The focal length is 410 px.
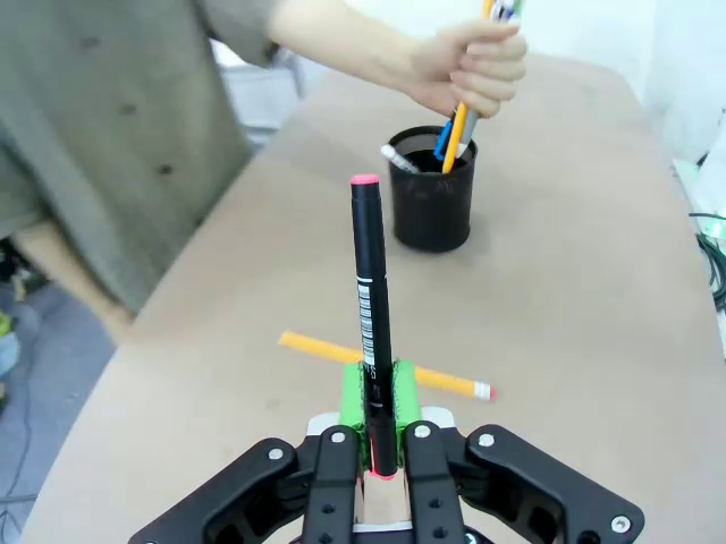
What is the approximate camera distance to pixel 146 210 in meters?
0.439

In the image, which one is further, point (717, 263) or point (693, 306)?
point (717, 263)

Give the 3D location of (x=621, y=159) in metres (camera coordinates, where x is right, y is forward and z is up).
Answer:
(0.355, 0.472, 0.164)

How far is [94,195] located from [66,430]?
1401 millimetres

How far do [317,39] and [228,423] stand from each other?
0.376 metres

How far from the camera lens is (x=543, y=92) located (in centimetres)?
60.1

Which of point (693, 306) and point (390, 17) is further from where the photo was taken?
point (390, 17)

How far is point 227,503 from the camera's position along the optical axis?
3.06 inches

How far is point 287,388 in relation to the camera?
0.325 meters

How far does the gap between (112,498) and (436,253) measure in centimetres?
37.8

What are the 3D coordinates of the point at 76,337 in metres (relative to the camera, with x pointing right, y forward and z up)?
(-1.286, 1.523, -0.266)

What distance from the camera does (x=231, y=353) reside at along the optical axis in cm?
35.3

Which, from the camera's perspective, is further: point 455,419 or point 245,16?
point 245,16

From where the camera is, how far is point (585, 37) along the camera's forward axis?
124.4 cm

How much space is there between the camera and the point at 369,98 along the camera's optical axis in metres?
0.621

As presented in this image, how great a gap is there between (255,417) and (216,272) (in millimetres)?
173

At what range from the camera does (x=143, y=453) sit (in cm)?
29.4
